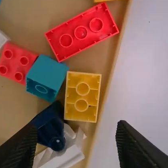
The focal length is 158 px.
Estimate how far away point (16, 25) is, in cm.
16.5
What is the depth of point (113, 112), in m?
0.179
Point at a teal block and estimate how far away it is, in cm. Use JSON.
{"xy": [47, 78], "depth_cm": 14.3}
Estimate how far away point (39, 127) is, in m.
0.145
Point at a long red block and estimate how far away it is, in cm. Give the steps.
Location: (82, 31)
Edge pixels: (50, 47), (112, 16)
Span in the image = √((112 - 50)² + (47 - 16)²) = 69 px
True span ≈ 6.5 cm
Distance = focal length × true span / span in the image = 158 × 6.5 / 69 = 14.9 cm
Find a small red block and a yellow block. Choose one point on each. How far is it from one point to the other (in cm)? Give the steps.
Small red block: at (17, 63), depth ≈ 15.0 cm
Yellow block: at (81, 97), depth ≈ 15.2 cm
Difference across the image ≈ 7.0 cm
Depth difference = 15.2 - 15.0 = 0.2 cm
Distance = √(difference across the image² + depth difference²) = √(7.0² + 0.2²) = 7.0 cm
